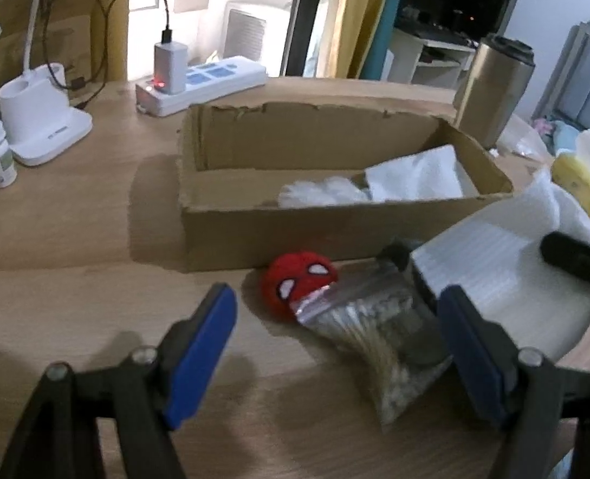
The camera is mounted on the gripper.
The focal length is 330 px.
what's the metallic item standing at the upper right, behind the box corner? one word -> Tumbler
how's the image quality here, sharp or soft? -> It's a bit soft and grainy, with bright light coming from the background.
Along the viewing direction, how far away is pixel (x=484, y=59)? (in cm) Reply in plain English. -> Its depth is about 33.4 centimeters.
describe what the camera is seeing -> A gripper with blue-padded fingers faces a wooden table holding an open box, a small red plush, a clear plastic bag and some white sheets, with a metal tumbler and power strip behind.
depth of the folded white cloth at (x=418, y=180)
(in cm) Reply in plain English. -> About 29.4 centimeters from the camera.
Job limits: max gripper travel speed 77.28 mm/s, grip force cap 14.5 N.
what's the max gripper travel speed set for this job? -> 77.28 mm/s
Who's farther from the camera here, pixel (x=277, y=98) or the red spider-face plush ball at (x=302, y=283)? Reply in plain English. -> It's pixel (x=277, y=98).
